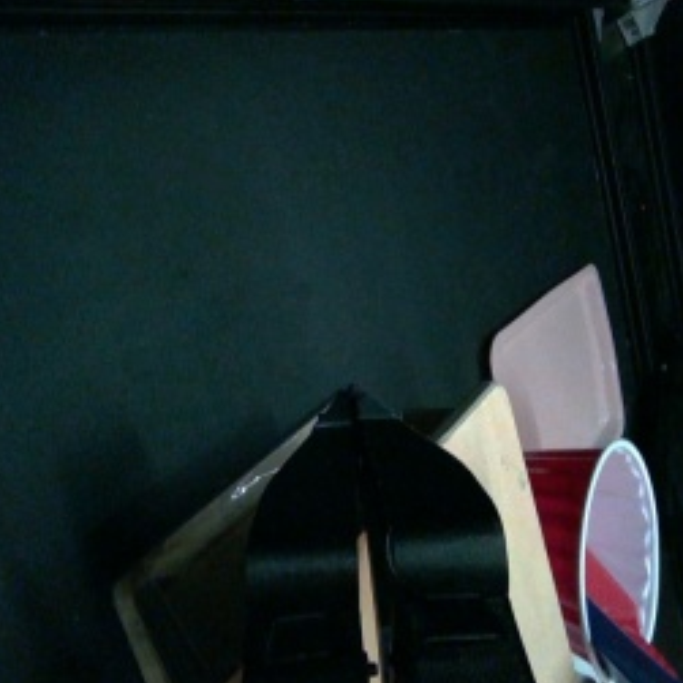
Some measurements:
1. From the camera's point of view, is point (x=518, y=651) or point (x=638, y=300) farther away?
Point (x=638, y=300).
2. Estimate the camera's range to point (x=123, y=235).
19.8 centimetres.
3. is point (x=270, y=93) more distant from the lens than point (x=159, y=235)
True or false?
True.
4. What's the range from the camera to point (x=564, y=44)?
43.1 centimetres.
5. Any idea how far point (x=638, y=300) is from point (x=270, y=93)?
43.1 centimetres.
6. If I'm looking through this camera, how far away is point (x=330, y=387)?
25.4 centimetres.
